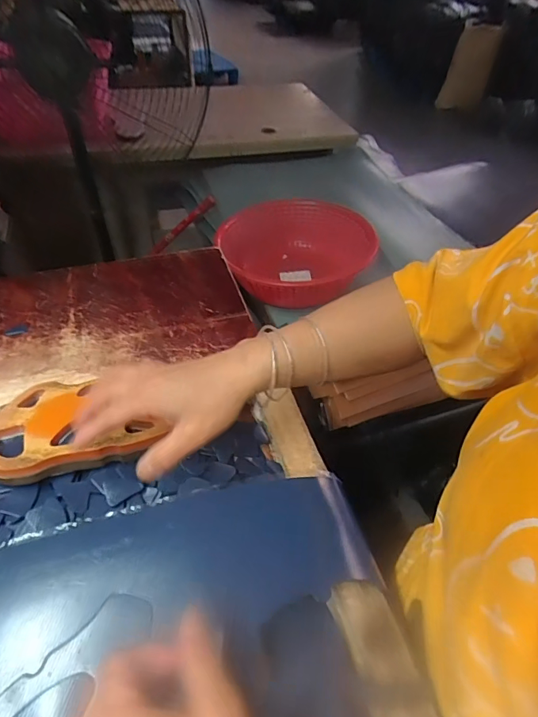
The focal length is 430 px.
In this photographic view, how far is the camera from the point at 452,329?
1.063 feet

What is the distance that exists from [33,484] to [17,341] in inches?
8.75

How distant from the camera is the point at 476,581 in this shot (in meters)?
0.21

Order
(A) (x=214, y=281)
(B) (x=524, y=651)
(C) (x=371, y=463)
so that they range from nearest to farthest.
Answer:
(B) (x=524, y=651) → (A) (x=214, y=281) → (C) (x=371, y=463)

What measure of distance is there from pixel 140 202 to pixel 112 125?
1.087 ft

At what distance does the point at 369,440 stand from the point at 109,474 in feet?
2.86

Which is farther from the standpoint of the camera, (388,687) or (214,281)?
(214,281)

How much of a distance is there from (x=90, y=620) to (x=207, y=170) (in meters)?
1.48

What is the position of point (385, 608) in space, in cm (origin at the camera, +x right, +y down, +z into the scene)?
(8.4, 18.2, 31.4)

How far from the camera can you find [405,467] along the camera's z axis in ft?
3.87

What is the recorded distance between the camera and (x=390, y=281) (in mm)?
373

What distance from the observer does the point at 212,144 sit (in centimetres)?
151.4

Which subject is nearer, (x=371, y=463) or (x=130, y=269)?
(x=130, y=269)

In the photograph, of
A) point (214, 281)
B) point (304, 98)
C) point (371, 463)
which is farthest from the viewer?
point (304, 98)

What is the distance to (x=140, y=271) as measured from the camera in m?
0.63

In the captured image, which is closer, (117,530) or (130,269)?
(117,530)

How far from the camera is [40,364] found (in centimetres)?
49.0

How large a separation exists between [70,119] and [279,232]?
1.938 ft

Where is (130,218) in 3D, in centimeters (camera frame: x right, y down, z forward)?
(-57.0, -57.5, 178.2)

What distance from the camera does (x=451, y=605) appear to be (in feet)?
0.77

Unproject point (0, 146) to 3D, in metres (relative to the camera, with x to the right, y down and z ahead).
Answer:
(-0.808, -0.637, 1.304)

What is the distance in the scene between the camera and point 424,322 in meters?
0.34

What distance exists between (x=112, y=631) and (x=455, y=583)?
211 millimetres
